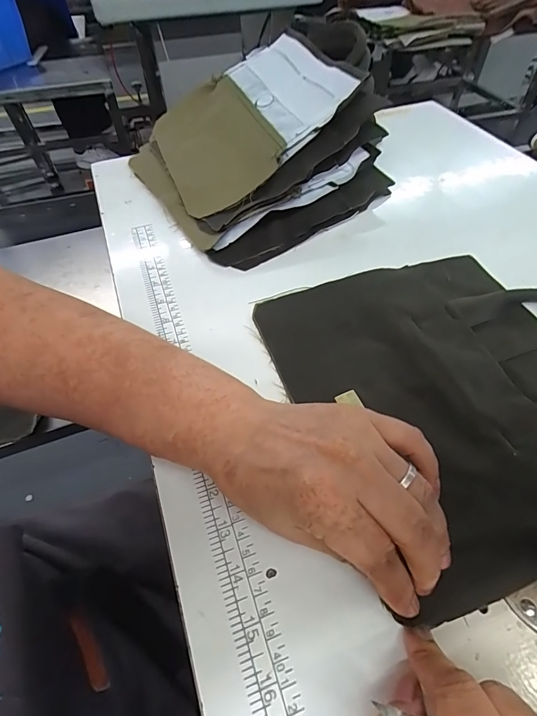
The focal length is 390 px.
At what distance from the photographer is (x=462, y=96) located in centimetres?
222.8

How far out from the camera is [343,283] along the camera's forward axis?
35.4 centimetres

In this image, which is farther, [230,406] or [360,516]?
[230,406]

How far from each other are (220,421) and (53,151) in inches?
78.60

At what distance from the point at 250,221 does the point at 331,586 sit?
31.7cm

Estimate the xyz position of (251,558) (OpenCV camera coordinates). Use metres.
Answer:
(-0.010, 0.113, 0.218)

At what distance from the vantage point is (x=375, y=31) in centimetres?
138.5

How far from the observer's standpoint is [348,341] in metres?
0.307

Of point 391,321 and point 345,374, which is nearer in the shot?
point 345,374

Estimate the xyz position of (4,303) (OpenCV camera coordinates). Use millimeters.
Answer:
(-160, -33, 236)

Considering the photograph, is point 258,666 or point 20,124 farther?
point 20,124

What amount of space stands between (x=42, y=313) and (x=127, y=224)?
8.63 inches

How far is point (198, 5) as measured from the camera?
130.1cm

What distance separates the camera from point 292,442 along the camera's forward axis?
196 mm

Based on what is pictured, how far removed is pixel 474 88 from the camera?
2.245 meters

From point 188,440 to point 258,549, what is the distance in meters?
0.074

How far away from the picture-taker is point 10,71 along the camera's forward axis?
4.055ft

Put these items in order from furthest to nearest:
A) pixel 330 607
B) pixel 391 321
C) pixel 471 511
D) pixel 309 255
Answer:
pixel 309 255 > pixel 391 321 > pixel 471 511 > pixel 330 607

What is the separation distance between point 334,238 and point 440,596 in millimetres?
322

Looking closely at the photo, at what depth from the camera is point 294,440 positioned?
0.644 feet

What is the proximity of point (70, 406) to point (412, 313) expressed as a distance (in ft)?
0.869

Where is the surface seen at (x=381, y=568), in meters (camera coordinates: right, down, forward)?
(0.051, 0.096, 0.178)

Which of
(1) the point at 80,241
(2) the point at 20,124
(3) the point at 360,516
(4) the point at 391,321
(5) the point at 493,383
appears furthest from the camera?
(2) the point at 20,124
